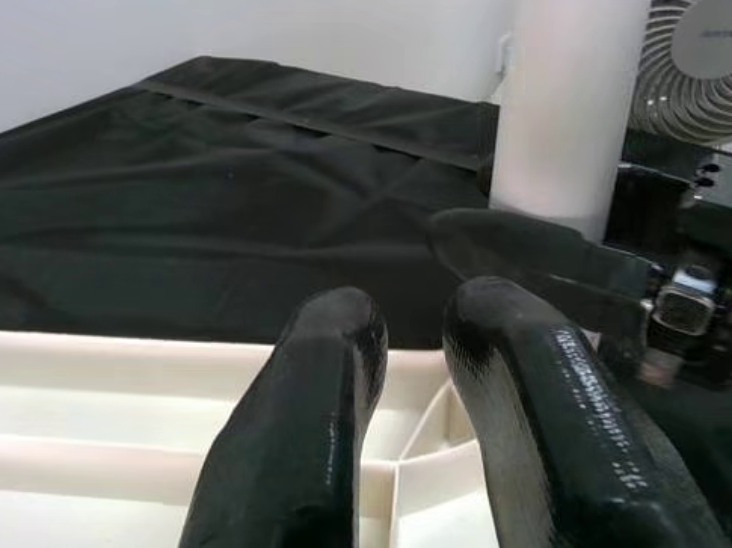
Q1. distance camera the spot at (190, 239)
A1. 37.1cm

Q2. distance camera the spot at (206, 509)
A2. 6.1cm

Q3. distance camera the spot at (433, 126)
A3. 48.2cm

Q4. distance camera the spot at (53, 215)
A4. 39.7cm

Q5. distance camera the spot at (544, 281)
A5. 16.7cm

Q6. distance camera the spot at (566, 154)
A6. 18.6cm

